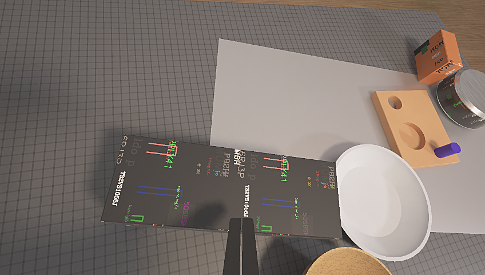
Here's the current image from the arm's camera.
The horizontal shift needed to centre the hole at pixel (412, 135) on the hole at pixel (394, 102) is 5 centimeters.
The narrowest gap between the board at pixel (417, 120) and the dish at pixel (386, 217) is 1 centimeter.
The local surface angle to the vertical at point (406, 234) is 51 deg.
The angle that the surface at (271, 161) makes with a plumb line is 90 deg.
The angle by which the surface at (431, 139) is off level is 0 deg.
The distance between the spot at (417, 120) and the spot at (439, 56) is 10 centimeters.
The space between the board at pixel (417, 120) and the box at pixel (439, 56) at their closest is 2 centimeters.
